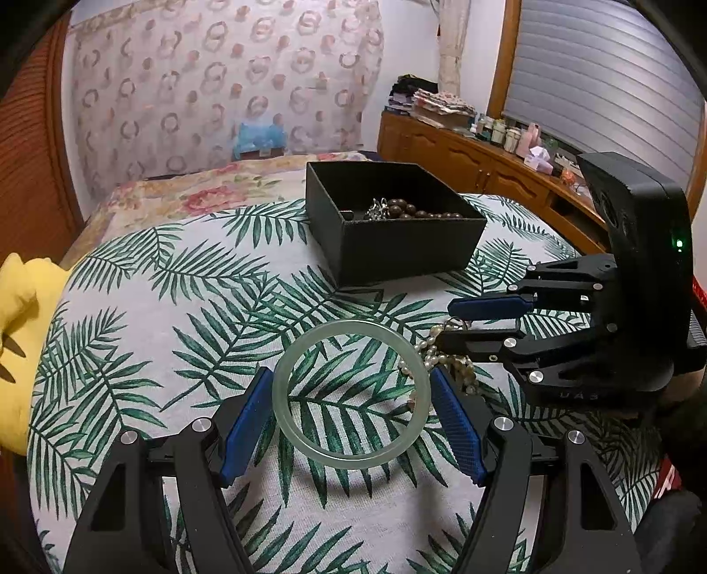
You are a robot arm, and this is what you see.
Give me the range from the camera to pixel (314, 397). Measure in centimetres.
Estimated at 14.3 cm.
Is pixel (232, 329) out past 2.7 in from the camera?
yes
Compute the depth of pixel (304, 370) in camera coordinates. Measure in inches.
That's 6.0 in.
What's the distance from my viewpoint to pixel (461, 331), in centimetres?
It's about 15.2 cm away.
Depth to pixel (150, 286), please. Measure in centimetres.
About 18.2 cm.
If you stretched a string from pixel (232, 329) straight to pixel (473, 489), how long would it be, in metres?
Straight line: 0.176 m.
